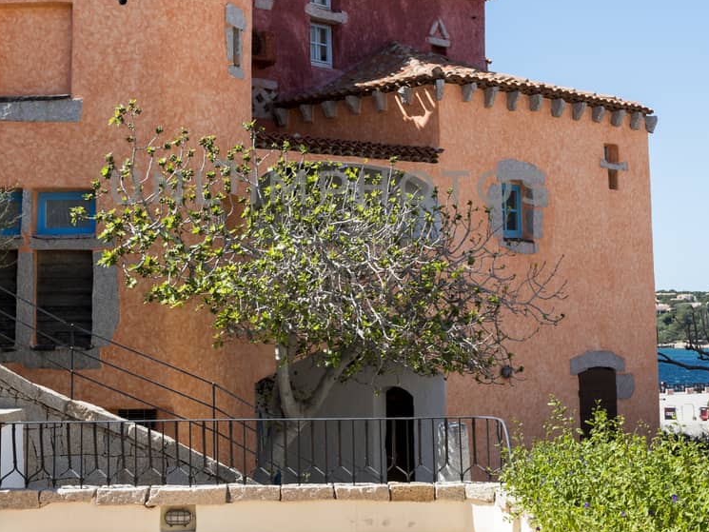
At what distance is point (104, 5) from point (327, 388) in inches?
246

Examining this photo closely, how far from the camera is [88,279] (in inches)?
643

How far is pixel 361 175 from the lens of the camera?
14830 millimetres

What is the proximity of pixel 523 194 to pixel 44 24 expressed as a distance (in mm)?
8243

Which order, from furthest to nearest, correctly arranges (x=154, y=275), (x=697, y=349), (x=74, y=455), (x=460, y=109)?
(x=697, y=349) > (x=460, y=109) > (x=154, y=275) > (x=74, y=455)

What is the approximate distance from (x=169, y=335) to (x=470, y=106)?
20.3 ft

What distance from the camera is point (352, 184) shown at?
1653cm

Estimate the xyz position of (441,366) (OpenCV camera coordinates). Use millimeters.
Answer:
(1162, 1349, 16012)

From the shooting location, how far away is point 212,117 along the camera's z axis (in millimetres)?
17063

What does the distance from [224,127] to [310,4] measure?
197 inches

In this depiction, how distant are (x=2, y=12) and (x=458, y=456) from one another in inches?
360

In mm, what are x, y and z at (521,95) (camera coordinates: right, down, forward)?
(2768, -2835, 19482)

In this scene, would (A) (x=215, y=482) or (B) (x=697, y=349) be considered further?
(B) (x=697, y=349)

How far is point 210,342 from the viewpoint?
54.2 feet

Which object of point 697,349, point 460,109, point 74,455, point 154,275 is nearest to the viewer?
point 74,455

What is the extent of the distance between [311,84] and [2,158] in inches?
263

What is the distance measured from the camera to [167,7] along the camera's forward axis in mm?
16502

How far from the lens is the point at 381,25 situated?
22557 mm

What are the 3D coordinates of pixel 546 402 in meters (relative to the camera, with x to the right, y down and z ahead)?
(3.17, 2.23, 19.73)

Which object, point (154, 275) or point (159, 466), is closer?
point (159, 466)

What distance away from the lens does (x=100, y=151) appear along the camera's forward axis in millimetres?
16347

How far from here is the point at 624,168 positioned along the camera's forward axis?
21.8 metres
